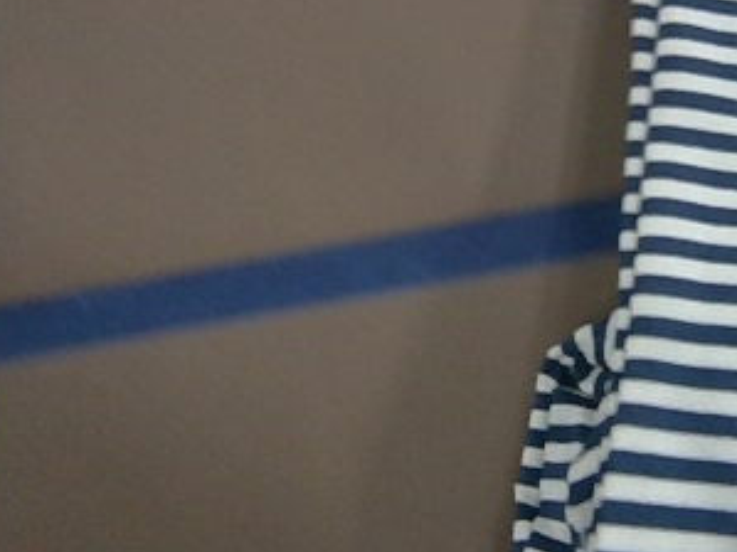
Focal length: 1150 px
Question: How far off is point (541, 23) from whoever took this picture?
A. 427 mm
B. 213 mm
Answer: B

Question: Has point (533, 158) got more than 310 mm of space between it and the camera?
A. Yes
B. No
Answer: B

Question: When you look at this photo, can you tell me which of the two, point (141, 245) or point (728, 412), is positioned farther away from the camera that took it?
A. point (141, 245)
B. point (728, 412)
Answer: A

